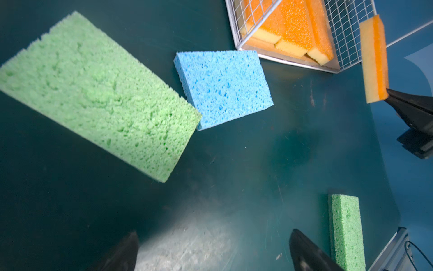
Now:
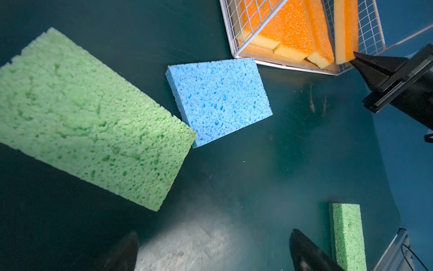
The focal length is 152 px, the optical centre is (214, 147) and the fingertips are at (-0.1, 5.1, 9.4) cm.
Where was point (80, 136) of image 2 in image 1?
[98, 107]
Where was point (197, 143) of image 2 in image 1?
[202, 125]
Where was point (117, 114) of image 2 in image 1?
[131, 91]
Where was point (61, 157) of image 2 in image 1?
[82, 125]
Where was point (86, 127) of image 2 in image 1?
[103, 101]
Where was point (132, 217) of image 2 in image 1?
[141, 190]
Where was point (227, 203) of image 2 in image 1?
[229, 185]
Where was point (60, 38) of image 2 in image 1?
[82, 21]
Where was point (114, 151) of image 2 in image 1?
[127, 124]
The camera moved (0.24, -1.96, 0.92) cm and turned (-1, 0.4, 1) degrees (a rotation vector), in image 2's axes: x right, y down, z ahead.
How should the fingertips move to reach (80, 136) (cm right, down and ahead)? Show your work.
Same point in image 1: (98, 107)
Lens distortion: small, but non-square pixels can throw off triangulation
Depth by eye ≈ 9.6 cm
Right of the camera = (x - centre x) × depth / focal length = (80 - 214) × 9.6 / 152 = -8.5 cm
Down from the camera = (y - centre y) × depth / focal length = (136 - 147) × 9.6 / 152 = -0.7 cm
From the fingertips = (right, down, depth) - fingertips = (-8.5, -0.7, 9.6) - (-0.1, 5.1, 9.4) = (-8.4, -5.8, 0.2) cm
Between the fingers? no
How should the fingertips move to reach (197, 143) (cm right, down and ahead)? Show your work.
Same point in image 1: (202, 125)
Lens distortion: small
Corrected for the turn = (202, 125) rotated by (1, -0.4, -1) degrees = (200, 122)
Shift in y = 122 - 143 = -21 px
Pixels from centre = 122 - 147 = -25 px
Depth = (focal length × move down - pixels from centre × move ahead) / shift = (152 × (-1.96) - (-25) × 0.92) / (-21) = (-297.92 - (-23)) / (-21) = -274.92 / (-21) = 13.1 cm
Right of the camera = (x - centre x) × depth / focal length = (197 - 214) × 13.1 / 152 = -1.5 cm
Down from the camera = (y - centre y) × depth / focal length = (143 - 147) × 13.1 / 152 = -0.3 cm
From the fingertips = (right, down, depth) - fingertips = (-1.5, -0.3, 13.1) - (-0.1, 5.1, 9.4) = (-1.4, -5.4, 3.7) cm
Between the fingers? no
